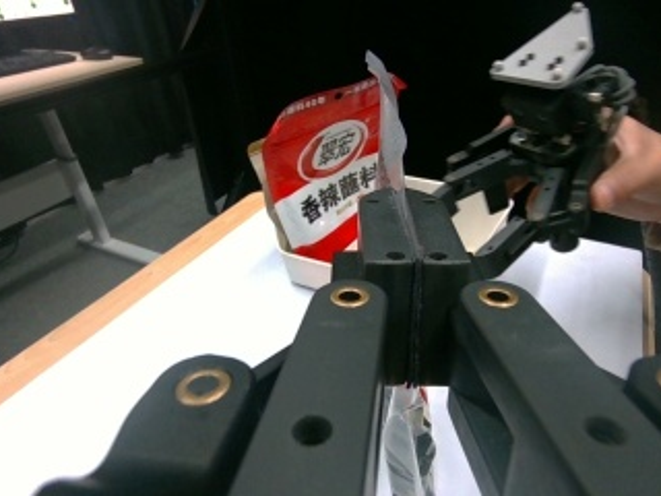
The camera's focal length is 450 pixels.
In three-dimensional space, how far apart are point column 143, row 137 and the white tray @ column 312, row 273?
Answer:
239.6 centimetres
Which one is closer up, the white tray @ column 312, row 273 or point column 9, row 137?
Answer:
the white tray @ column 312, row 273
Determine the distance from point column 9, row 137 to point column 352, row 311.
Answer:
226.4 centimetres
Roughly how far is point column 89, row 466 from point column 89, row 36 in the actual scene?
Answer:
227.1 centimetres
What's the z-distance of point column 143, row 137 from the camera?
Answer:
256.2 centimetres
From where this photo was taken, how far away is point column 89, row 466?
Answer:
35.2 centimetres
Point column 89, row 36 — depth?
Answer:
210.9 centimetres
